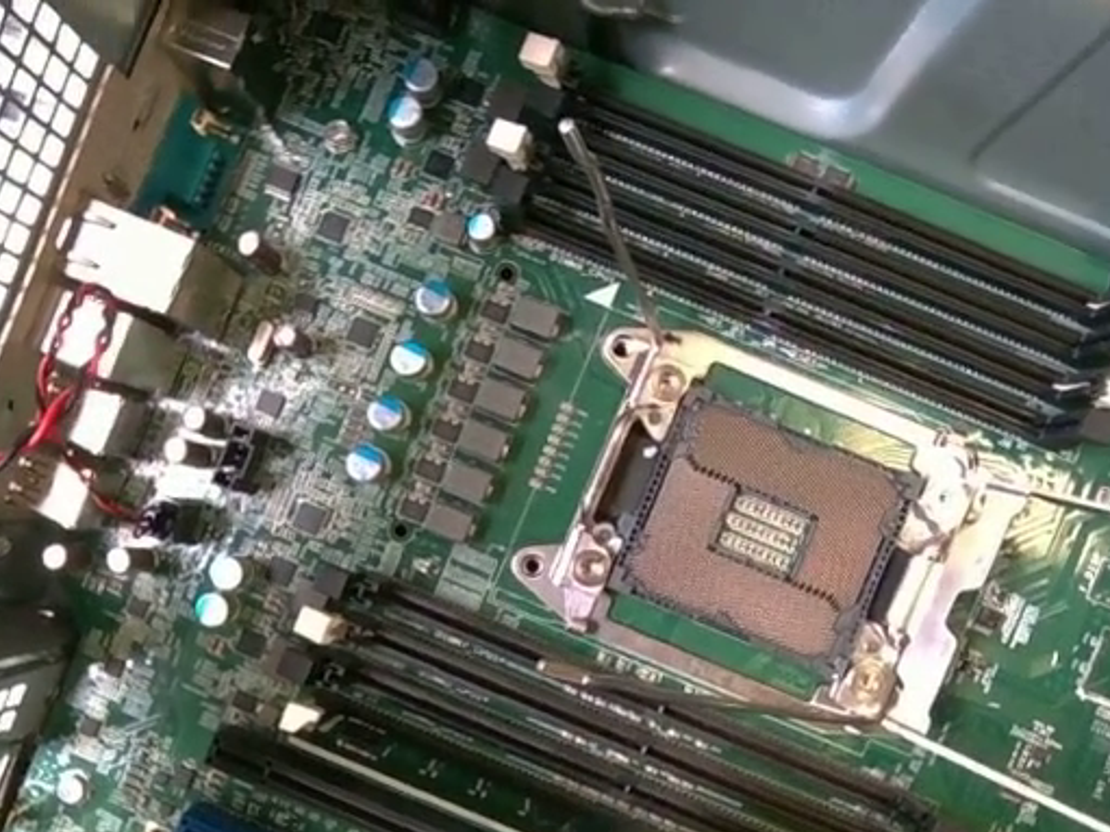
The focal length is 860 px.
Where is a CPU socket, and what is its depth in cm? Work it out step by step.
Position in the image: (826, 555)
Edges: (704, 687), (830, 384)
Size in pixels = sqrt((830 - 704)^2 + (687 - 384)^2) = 328 px
True size ≈ 7.8 cm
Distance = focal length * true size / size in pixels = 860 * 7.8 / 328 = 20.5 cm
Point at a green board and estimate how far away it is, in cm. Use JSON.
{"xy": [1091, 667], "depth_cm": 20.1}
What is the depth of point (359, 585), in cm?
19.3
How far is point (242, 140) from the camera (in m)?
0.206
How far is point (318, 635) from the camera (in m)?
0.186
